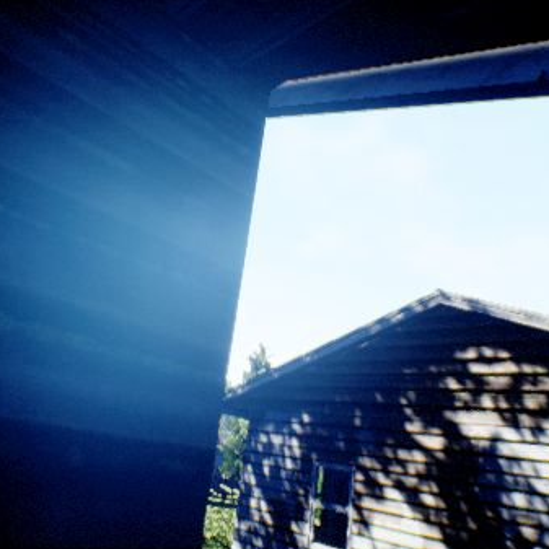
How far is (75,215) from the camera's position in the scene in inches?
46.1

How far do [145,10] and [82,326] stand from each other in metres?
0.89

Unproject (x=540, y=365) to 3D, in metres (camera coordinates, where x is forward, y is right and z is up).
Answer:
(8.80, 4.25, -1.44)

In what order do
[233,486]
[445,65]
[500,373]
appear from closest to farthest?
1. [445,65]
2. [500,373]
3. [233,486]

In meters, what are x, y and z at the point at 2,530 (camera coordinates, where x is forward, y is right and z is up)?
(0.99, -0.52, -0.48)

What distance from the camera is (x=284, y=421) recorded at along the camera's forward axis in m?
12.0

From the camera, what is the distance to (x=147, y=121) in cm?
135

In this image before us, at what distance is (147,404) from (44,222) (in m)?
0.49

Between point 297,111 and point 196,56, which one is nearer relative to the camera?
point 196,56

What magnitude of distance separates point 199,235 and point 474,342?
9107mm

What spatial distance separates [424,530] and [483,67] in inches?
362

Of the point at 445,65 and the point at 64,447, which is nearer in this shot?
the point at 64,447

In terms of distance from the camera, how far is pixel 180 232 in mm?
1388

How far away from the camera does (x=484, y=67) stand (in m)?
1.69

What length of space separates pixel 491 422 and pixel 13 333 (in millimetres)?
9273

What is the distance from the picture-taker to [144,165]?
1.33m

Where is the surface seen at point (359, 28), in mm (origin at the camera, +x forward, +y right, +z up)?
(1457, 235, 700)

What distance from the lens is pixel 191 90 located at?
1.49 meters

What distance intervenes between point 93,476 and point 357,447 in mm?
10083

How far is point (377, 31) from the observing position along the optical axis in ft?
4.80

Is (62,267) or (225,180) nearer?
(62,267)

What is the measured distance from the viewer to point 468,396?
942 centimetres

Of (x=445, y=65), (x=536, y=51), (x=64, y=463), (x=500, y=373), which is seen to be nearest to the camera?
(x=64, y=463)
